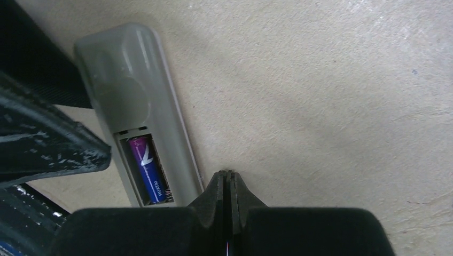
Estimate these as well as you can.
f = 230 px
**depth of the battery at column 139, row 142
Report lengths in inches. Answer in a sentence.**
Along the camera's viewing axis, the battery at column 139, row 142 is 5.3 in out.

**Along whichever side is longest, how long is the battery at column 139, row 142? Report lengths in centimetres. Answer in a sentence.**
The length of the battery at column 139, row 142 is about 4.3 cm.

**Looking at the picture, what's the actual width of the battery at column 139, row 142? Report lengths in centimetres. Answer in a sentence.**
The battery at column 139, row 142 is roughly 1.1 cm across.

